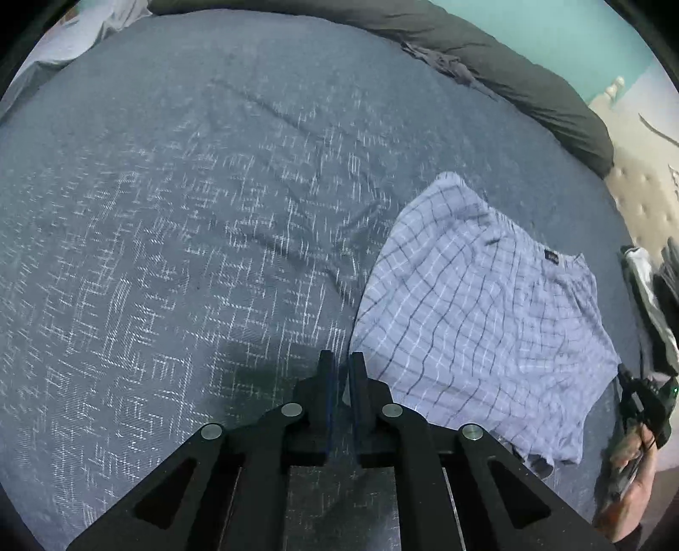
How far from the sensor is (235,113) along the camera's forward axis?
0.16 metres

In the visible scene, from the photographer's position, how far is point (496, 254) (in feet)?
0.58

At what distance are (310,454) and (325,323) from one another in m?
0.07

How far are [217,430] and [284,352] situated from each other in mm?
56

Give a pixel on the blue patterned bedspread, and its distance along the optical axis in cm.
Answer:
[178,221], 12.4 cm

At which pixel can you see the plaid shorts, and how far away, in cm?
[487,313], 15.8 cm

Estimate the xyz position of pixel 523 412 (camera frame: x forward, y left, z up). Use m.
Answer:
(0.134, -0.127, -0.084)

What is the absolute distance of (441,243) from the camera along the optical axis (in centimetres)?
16.6

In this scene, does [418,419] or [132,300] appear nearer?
[418,419]

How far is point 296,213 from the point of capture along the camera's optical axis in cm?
14.7

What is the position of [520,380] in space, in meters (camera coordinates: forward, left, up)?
(0.145, -0.127, -0.064)

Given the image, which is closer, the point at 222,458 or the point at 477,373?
the point at 222,458

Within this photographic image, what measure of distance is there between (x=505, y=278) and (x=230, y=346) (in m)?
0.19

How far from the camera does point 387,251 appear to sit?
0.15m

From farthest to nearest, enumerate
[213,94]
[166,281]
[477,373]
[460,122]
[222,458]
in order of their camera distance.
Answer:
[460,122]
[213,94]
[477,373]
[166,281]
[222,458]

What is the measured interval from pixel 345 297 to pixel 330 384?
5.3 centimetres

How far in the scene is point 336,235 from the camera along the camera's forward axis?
0.15m

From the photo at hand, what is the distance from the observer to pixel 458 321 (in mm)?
152

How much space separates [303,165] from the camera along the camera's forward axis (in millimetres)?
162
